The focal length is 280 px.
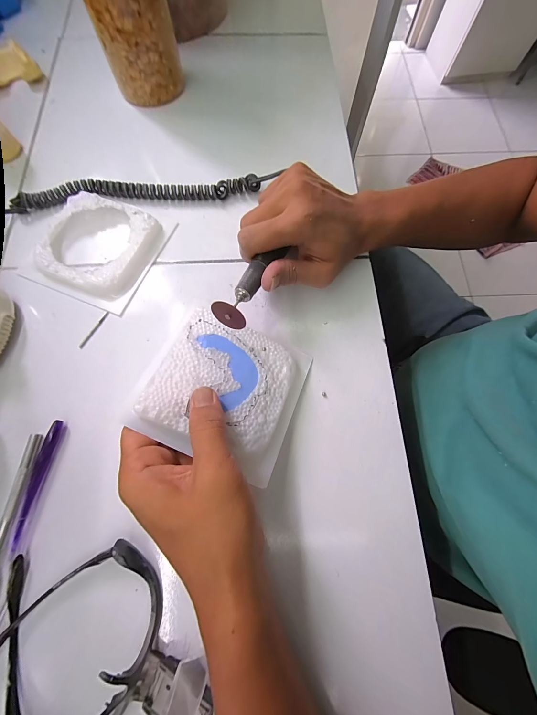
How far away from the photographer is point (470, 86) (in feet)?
5.35

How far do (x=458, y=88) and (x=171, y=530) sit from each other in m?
2.50

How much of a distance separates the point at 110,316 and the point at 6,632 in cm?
25.6

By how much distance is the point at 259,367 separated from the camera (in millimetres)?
239

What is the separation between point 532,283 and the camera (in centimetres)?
117.4

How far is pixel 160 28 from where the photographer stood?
0.32 m

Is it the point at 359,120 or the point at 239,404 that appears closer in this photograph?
the point at 239,404

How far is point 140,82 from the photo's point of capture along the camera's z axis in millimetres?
349

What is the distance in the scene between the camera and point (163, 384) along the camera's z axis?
0.686 feet

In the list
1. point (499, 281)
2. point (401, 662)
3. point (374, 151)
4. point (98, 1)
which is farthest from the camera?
point (374, 151)

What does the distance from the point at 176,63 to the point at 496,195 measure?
42.2 centimetres

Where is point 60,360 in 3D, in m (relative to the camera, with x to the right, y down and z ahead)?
(-0.201, 0.003, 0.270)

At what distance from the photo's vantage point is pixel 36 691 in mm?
195

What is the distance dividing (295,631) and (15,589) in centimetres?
21.4

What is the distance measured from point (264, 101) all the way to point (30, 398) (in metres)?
0.47

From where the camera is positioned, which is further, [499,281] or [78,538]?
[499,281]

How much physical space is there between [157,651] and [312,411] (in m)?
0.21

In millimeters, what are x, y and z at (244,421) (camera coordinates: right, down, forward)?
(-19, 50, 217)

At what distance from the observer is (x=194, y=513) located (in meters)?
0.16

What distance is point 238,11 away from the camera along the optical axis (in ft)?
1.57

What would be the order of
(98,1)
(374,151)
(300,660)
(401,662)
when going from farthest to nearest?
1. (374,151)
2. (98,1)
3. (401,662)
4. (300,660)

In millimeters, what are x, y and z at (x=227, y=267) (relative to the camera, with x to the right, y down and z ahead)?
(-45, -99, 305)

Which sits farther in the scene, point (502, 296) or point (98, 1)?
point (502, 296)
